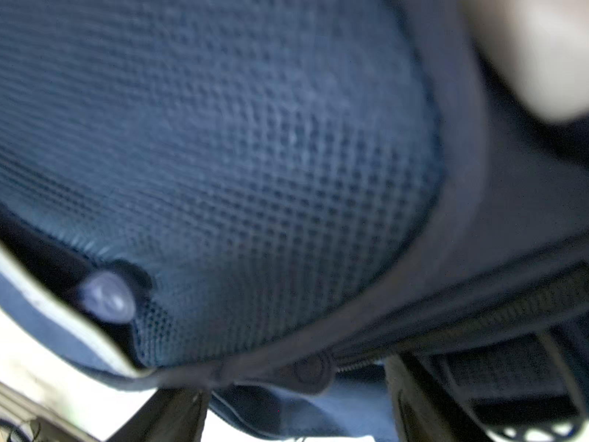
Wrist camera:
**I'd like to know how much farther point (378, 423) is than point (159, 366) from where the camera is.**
The depth gap between point (159, 366) and the farther point (378, 423) is 3.5 cm.

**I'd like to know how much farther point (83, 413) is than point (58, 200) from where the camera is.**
The depth gap between point (58, 200) and the farther point (83, 413) is 23.0 cm.

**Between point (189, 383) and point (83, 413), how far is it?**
The estimated distance from point (189, 383) to point (83, 413) is 34.8 cm.

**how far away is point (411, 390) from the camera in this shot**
The picture puts point (411, 390) at a depth of 6.7 cm.

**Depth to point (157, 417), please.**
The depth of point (157, 417) is 6.8 cm.

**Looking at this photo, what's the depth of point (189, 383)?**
Point (189, 383) appears at a camera distance of 7.1 cm.

